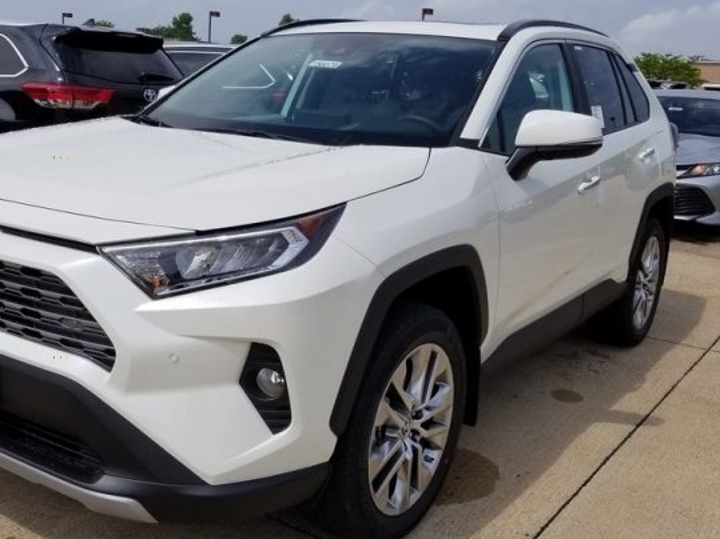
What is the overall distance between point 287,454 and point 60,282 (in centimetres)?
76

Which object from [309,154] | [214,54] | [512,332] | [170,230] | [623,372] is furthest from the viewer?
[214,54]

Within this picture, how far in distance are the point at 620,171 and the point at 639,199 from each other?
37 cm

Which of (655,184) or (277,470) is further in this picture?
(655,184)

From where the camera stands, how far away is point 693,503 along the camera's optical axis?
11.4 ft

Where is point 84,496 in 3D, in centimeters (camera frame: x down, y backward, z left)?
(61, -234, 73)

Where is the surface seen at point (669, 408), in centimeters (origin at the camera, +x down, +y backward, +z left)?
(68, -443, -151)

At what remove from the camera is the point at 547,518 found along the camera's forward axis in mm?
3268

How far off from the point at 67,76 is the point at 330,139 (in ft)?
14.4

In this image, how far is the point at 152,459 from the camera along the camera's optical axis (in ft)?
7.51

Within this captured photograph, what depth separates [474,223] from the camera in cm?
310

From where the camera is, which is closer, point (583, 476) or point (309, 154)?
point (309, 154)

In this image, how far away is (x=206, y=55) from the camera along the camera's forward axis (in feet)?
35.4

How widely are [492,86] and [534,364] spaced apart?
195 centimetres

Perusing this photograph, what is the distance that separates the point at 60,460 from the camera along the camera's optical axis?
2.43 meters

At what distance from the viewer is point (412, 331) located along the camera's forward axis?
276 centimetres

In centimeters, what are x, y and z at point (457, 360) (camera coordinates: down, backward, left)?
(32, -310, -34)

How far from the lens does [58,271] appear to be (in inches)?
90.8

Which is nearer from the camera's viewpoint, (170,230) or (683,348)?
(170,230)

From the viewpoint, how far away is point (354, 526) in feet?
9.06

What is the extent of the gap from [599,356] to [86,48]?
15.5ft

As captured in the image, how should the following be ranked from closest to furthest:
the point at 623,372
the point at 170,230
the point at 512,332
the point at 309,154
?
the point at 170,230, the point at 309,154, the point at 512,332, the point at 623,372

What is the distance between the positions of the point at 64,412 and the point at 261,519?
100 centimetres
